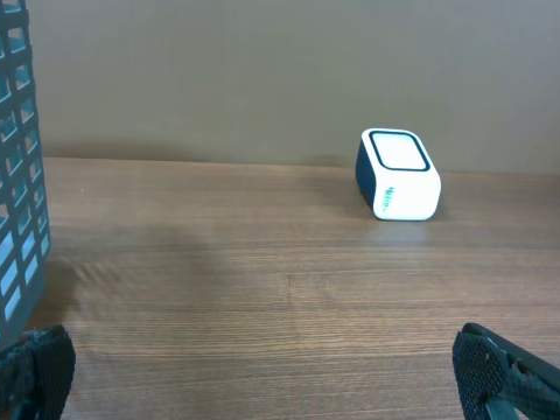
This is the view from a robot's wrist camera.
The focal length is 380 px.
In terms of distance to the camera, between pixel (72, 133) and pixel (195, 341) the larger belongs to pixel (72, 133).
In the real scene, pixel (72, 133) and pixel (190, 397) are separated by 473 mm, point to point.
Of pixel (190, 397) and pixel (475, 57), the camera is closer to pixel (190, 397).
